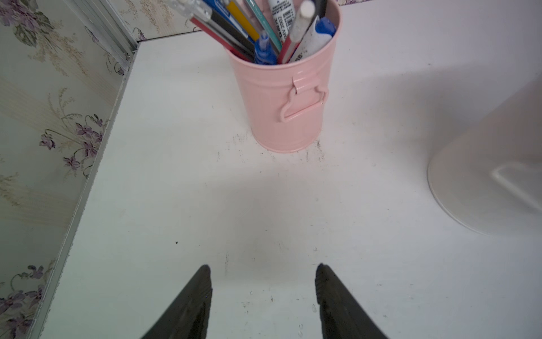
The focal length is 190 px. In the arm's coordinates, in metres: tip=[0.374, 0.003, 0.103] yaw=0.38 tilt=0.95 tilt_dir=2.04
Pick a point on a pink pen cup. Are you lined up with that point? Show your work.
Pink pen cup: at (281, 103)
Going straight down, the gripper lands at: (281, 272)
Gap right in the picture: about 0.011 m
Gap up in the picture: about 0.115 m
Picture right, in the arm's axes = (cos(yaw), sin(yaw)) = (cos(0.38), sin(0.38)) = (0.929, 0.371)
Picture up, in the arm's axes = (-sin(yaw), cos(yaw)) = (-0.371, 0.929)
Move = gap right * picture right + gap up * picture up = 0.011 * (0.929, 0.371) + 0.115 * (-0.371, 0.929) = (-0.032, 0.111) m
Goal = tip + move = (0.374, 0.003) + (-0.032, 0.111) = (0.342, 0.114) m
Length of the move = sqrt((-0.032)^2 + 0.111^2) = 0.116 m
Lined up (within 0.02 m)? 0.116 >= 0.02, so no
